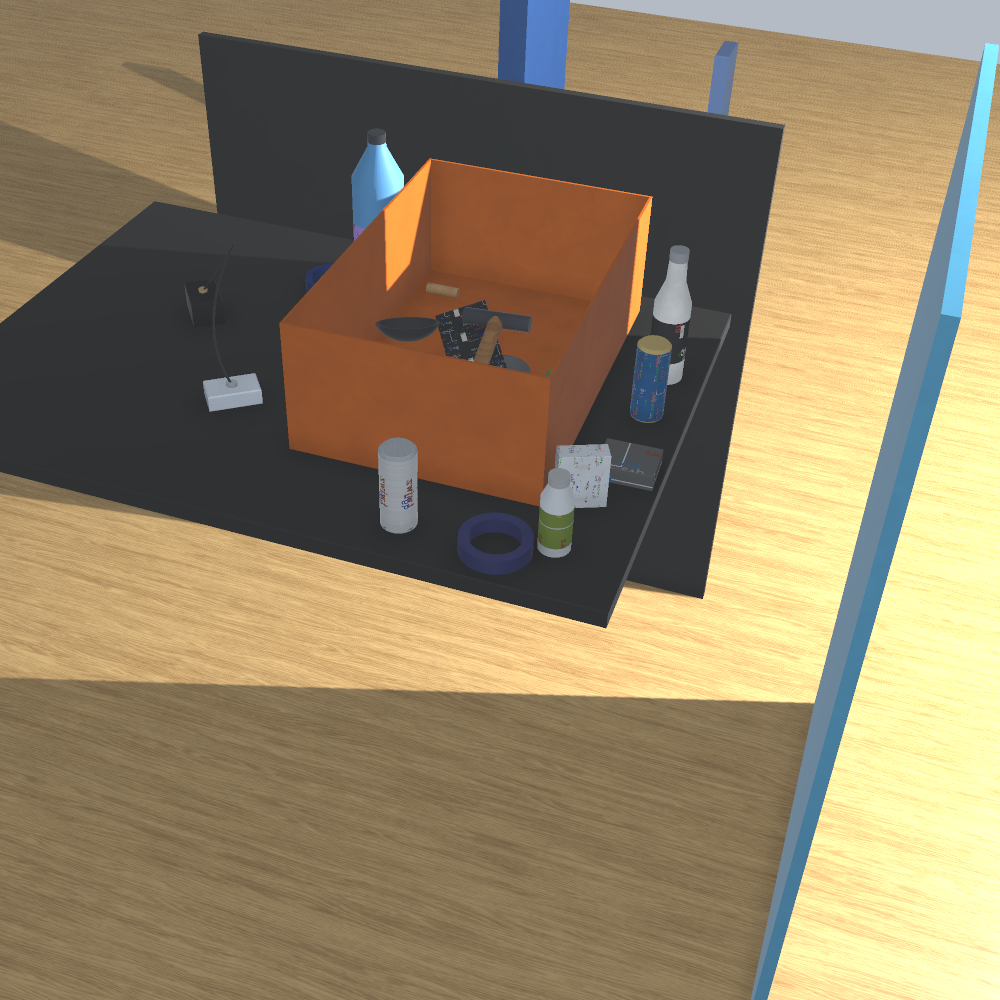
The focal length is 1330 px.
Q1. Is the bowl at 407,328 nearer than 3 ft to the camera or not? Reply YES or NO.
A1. NO

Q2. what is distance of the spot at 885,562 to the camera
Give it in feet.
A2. 5.1 ft

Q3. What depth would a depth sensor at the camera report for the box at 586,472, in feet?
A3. 6.2 ft

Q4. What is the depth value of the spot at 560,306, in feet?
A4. 7.8 ft

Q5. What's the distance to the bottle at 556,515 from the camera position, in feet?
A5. 5.9 ft

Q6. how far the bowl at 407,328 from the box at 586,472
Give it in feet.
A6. 1.6 ft

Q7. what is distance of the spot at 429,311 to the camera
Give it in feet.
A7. 7.7 ft

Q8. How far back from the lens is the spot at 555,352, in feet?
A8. 7.4 ft

